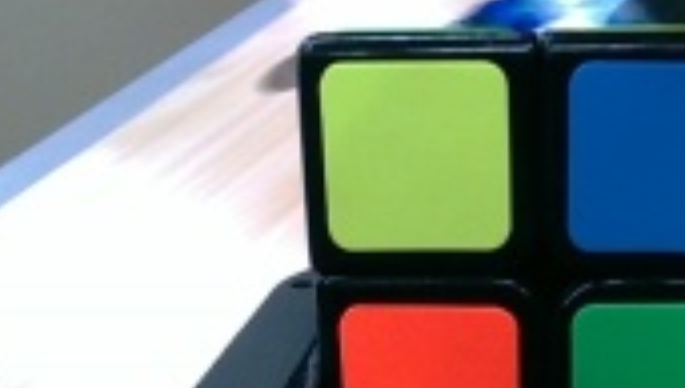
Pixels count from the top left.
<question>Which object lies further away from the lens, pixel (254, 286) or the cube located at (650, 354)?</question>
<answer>Pixel (254, 286)</answer>
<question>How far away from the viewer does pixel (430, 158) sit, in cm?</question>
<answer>8.0 centimeters</answer>
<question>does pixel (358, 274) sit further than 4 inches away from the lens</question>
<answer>No</answer>
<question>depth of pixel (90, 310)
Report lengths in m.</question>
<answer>0.368 meters</answer>
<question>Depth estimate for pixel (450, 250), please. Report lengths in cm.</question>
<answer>8.1 centimeters</answer>
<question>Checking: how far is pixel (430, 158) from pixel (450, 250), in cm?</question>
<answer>0.9 centimeters</answer>
